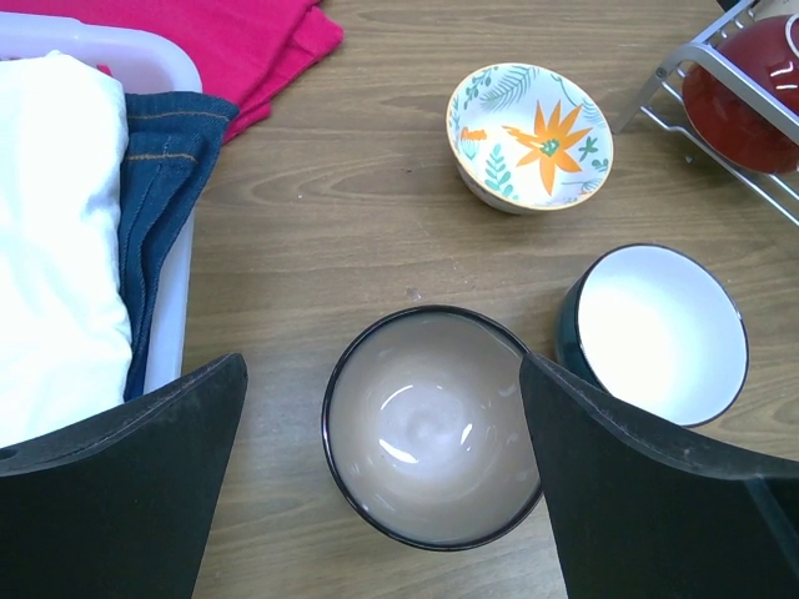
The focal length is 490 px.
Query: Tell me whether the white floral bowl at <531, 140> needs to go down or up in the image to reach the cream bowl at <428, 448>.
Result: down
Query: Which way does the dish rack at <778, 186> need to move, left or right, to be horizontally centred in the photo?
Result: left
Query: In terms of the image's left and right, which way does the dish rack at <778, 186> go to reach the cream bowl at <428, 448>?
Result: left
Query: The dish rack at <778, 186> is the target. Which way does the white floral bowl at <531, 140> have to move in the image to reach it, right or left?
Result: right
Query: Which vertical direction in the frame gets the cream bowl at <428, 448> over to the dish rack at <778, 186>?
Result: up
